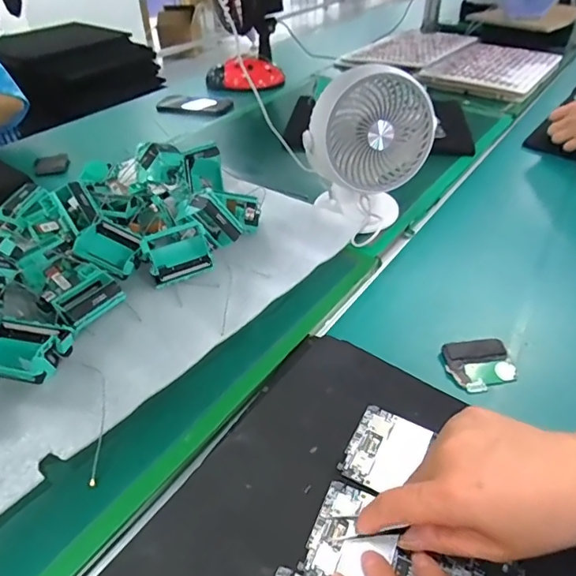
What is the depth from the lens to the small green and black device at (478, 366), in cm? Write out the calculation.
Opposite edges: (444, 368), (516, 368)
Real span parallel to the image plane ≈ 7.2 cm
Span in pixels = 516 - 444 = 72 px
Focal length ≈ 470 px
Depth = focal length · real span / span in pixels = 470 · 7.2 / 72 = 47.0 cm
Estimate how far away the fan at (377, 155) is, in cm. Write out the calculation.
Opposite edges: (366, 64), (366, 245)
Real span parallel to the image plane ≈ 22.5 cm
Span in pixels = 245 - 64 = 181 px
Depth = focal length · real span / span in pixels = 470 · 22.5 / 181 = 58.4 cm
